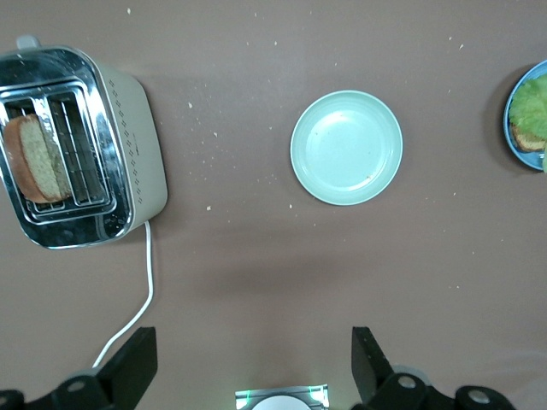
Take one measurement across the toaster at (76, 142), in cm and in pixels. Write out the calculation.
True size ≈ 24.3 cm
Edges: (58, 46), (95, 244)
Apparent size = sqrt((95 - 58)^2 + (244 - 46)^2) = 201 px
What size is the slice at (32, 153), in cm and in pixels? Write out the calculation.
True size ≈ 10.1 cm
Edges: (22, 116), (47, 202)
Apparent size = sqrt((47 - 22)^2 + (202 - 116)^2) = 90 px
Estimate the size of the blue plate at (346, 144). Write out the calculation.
True size ≈ 19.7 cm
Edges: (346, 90), (346, 204)
Apparent size = 204 - 90 = 114 px
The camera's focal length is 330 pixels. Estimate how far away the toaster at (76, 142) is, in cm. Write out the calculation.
Depth = focal length * true size / apparent size = 330 * 24.3 / 201 = 39.9 cm
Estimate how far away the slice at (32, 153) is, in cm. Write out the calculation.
Depth = focal length * true size / apparent size = 330 * 10.1 / 90 = 37.0 cm
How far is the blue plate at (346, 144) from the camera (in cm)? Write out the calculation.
Depth = focal length * true size / apparent size = 330 * 19.7 / 114 = 57.0 cm
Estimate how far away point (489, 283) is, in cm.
66.0
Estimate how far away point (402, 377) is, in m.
0.105
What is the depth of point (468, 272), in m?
0.654
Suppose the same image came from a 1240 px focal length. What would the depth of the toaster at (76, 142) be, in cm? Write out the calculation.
Depth = focal length * true size / apparent size = 1240 * 24.3 / 201 = 149.9 cm
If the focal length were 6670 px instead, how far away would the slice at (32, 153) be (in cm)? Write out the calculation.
Depth = focal length * true size / apparent size = 6670 * 10.1 / 90 = 748.5 cm
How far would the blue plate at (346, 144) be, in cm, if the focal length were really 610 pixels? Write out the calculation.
Depth = focal length * true size / apparent size = 610 * 19.7 / 114 = 105.4 cm
